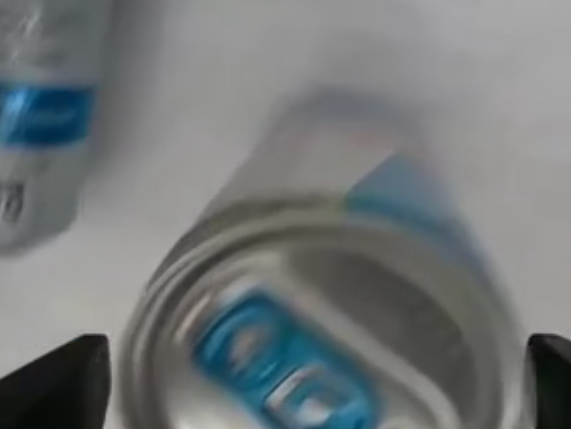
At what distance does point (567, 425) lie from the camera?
9.3 centimetres

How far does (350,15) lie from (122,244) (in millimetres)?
106

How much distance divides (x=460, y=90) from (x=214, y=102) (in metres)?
0.074

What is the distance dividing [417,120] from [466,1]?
1.42 inches

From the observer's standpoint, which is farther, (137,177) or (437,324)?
(137,177)

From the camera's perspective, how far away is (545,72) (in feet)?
0.643

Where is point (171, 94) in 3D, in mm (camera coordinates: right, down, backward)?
(-36, -37, -207)

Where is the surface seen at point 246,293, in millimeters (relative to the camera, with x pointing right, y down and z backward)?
(-5, 10, -78)

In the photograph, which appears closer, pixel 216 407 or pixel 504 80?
pixel 216 407

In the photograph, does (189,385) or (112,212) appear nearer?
(189,385)

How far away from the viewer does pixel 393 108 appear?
203mm

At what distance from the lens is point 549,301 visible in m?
0.218

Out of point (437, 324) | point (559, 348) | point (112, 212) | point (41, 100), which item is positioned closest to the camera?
point (437, 324)

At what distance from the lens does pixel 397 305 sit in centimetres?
7.8

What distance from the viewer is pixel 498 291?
219mm

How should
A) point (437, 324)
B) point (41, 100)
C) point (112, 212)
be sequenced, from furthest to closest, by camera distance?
point (112, 212)
point (41, 100)
point (437, 324)

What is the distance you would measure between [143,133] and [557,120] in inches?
5.00

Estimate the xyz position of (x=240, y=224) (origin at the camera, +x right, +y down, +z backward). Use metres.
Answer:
(-0.005, 0.001, -0.078)

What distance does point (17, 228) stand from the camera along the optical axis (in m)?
0.171

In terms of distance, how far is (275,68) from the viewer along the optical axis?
7.95 inches

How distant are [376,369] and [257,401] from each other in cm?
1.6

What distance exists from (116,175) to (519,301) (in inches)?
5.48

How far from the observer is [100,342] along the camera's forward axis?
0.330 feet
